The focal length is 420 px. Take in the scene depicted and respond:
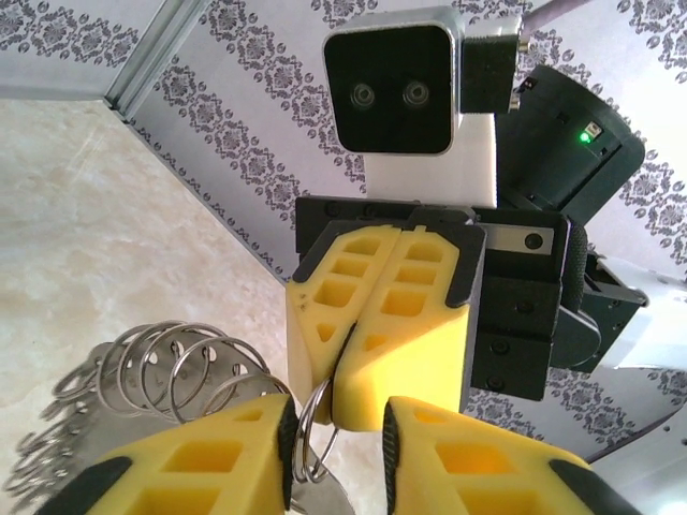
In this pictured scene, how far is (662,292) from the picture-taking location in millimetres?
256

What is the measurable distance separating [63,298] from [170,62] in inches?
18.33

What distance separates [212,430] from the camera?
0.241 feet

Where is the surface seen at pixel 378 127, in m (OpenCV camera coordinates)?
(0.015, -0.047, 0.149)

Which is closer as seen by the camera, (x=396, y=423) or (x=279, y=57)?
(x=396, y=423)

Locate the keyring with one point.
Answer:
[310, 423]

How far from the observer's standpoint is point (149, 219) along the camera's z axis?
0.53 m

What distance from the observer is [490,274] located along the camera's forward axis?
0.16 metres

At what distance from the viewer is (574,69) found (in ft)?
1.84

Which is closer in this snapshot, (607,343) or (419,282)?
(419,282)

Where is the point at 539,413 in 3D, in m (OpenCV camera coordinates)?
(0.351, 0.264, 0.723)

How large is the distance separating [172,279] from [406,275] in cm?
42.2

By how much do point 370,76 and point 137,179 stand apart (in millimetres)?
508

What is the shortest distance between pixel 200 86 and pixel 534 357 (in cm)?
68.0

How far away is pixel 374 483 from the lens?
19.91 inches

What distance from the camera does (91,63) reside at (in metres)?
0.60

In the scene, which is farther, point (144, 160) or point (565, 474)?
point (144, 160)

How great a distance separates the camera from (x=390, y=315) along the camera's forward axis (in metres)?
0.11
